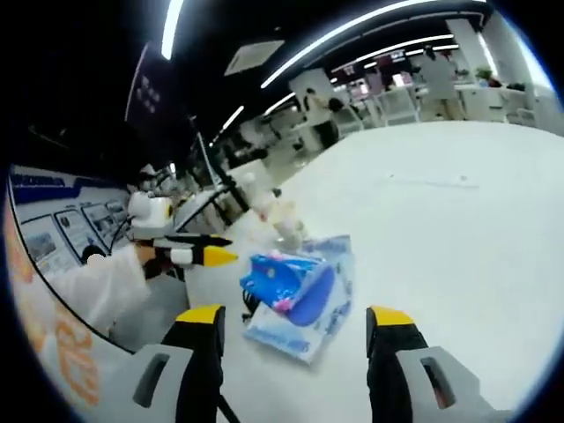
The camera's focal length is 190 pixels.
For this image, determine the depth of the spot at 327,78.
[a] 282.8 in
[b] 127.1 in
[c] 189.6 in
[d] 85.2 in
[b] 127.1 in
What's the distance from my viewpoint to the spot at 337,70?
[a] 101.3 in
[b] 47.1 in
[a] 101.3 in
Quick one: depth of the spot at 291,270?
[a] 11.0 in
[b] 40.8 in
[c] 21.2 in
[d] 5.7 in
[a] 11.0 in
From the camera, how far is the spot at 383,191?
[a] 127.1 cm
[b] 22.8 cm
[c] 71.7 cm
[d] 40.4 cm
[d] 40.4 cm
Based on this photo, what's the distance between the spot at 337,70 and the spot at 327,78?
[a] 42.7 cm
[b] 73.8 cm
[b] 73.8 cm
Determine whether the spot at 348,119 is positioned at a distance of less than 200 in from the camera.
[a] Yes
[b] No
[a] Yes
